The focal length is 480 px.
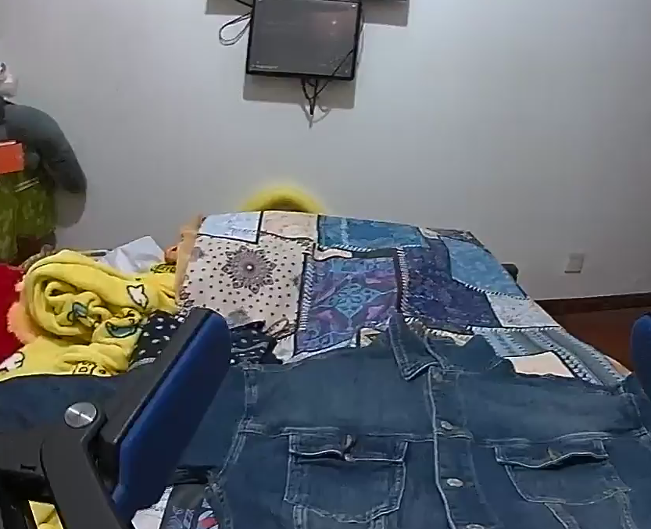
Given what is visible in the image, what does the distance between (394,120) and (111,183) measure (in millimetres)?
1158

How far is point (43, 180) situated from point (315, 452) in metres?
1.69

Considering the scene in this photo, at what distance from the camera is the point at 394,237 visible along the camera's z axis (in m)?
1.10

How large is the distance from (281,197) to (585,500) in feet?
5.16

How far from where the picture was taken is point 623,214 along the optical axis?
6.043 feet

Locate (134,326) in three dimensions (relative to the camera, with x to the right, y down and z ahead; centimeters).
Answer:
(-29.8, 10.3, 69.8)

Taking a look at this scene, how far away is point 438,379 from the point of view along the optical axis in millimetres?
622

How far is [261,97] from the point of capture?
5.492 ft

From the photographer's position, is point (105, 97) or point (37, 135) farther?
point (105, 97)

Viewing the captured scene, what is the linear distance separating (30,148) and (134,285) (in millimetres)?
1122

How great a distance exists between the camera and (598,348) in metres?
1.70

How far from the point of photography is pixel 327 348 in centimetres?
78.1

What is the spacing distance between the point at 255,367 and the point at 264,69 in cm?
124.2

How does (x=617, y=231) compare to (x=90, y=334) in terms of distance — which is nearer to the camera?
(x=90, y=334)

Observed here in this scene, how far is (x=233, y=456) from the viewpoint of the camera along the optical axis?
1.621ft

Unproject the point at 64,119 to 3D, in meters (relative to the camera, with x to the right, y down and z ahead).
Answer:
(-1.098, -0.520, 1.691)

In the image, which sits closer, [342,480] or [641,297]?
[342,480]

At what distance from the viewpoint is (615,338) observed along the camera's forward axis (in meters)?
1.75

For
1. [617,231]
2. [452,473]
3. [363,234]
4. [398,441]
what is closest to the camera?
[452,473]

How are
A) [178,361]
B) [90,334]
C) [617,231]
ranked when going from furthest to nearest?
1. [617,231]
2. [90,334]
3. [178,361]

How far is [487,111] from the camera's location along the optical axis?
168.4 centimetres

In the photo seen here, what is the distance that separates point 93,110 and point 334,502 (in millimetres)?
1762

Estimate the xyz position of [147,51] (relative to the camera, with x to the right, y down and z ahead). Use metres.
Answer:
(-0.715, -0.757, 1.609)
